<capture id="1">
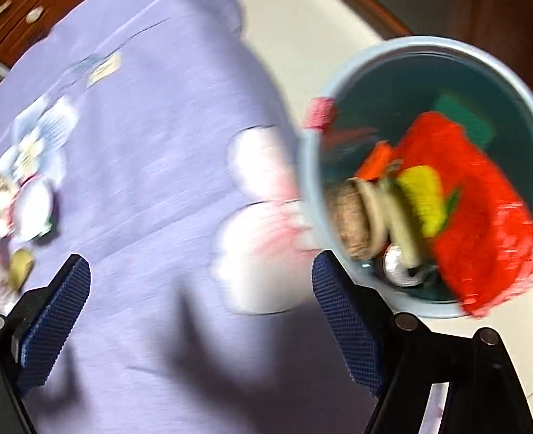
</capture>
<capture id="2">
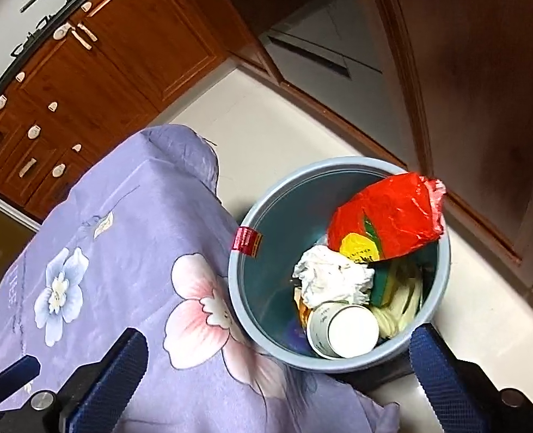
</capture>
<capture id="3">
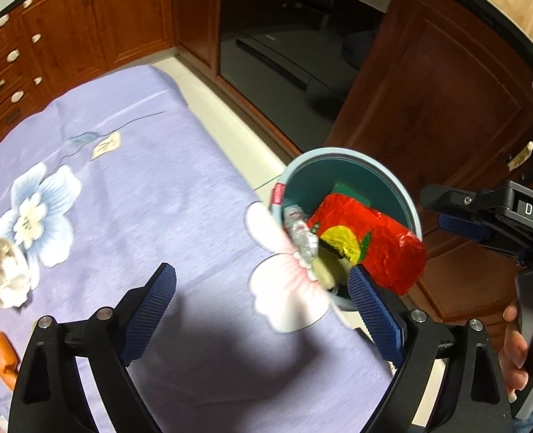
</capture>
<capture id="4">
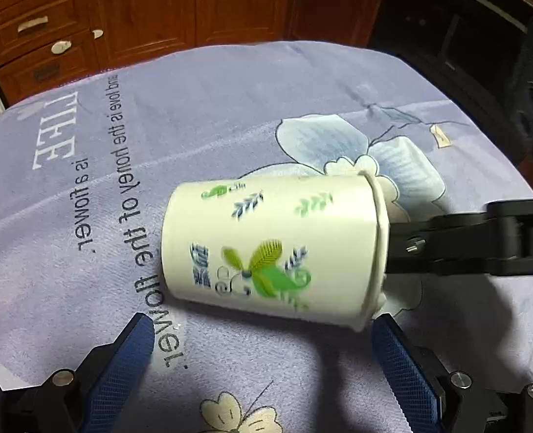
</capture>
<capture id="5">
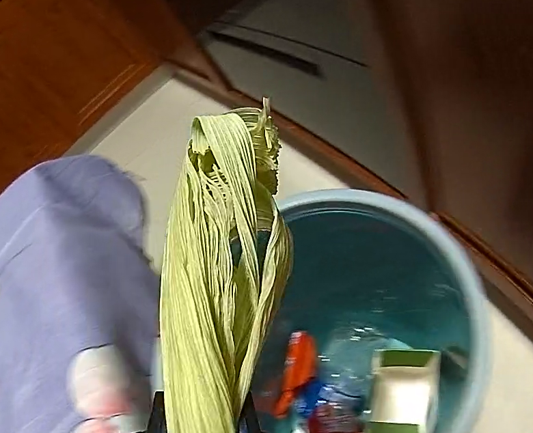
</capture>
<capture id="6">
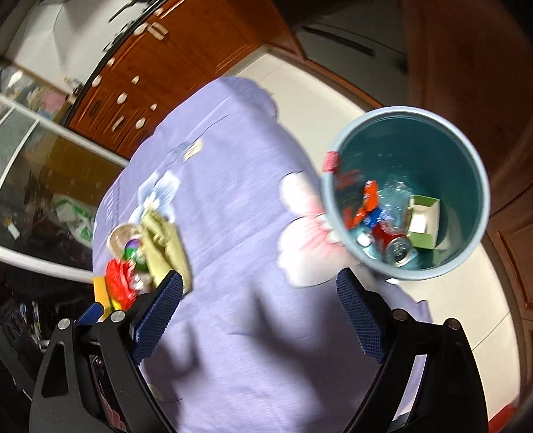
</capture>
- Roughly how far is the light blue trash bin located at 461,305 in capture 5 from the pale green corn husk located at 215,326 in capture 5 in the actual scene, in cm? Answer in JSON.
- {"answer_cm": 21}
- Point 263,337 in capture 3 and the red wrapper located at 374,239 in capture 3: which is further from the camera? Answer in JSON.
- {"answer": "red wrapper located at 374,239 in capture 3"}
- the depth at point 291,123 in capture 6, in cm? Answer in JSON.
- {"answer_cm": 89}
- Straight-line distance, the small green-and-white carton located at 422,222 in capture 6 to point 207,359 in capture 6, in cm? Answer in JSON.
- {"answer_cm": 40}
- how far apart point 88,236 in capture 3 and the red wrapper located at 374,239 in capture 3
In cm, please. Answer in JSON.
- {"answer_cm": 33}
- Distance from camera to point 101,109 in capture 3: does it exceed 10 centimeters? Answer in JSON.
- {"answer": true}
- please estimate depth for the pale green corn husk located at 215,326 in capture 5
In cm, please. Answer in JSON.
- {"answer_cm": 10}
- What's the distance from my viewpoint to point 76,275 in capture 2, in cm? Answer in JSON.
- {"answer_cm": 43}
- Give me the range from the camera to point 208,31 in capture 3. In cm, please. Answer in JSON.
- {"answer_cm": 71}
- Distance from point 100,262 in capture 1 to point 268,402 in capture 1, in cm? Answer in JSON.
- {"answer_cm": 16}
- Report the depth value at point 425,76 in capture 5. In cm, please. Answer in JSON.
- {"answer_cm": 39}
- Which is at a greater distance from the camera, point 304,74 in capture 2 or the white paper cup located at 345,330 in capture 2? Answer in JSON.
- {"answer": "point 304,74 in capture 2"}
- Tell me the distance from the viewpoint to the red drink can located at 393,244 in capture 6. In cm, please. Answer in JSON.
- {"answer_cm": 30}
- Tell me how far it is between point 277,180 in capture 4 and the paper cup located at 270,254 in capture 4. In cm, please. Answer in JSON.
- {"answer_cm": 3}
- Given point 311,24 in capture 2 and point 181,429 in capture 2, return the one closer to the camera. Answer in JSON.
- {"answer": "point 181,429 in capture 2"}
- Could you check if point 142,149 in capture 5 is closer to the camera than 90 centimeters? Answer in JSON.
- {"answer": false}
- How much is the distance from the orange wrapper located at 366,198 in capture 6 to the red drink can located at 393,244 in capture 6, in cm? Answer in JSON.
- {"answer_cm": 11}
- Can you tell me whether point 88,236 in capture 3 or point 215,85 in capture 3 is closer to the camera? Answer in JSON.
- {"answer": "point 88,236 in capture 3"}
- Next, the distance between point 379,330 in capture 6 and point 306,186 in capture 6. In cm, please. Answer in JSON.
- {"answer_cm": 17}
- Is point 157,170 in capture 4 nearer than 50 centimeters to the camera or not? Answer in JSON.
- {"answer": true}
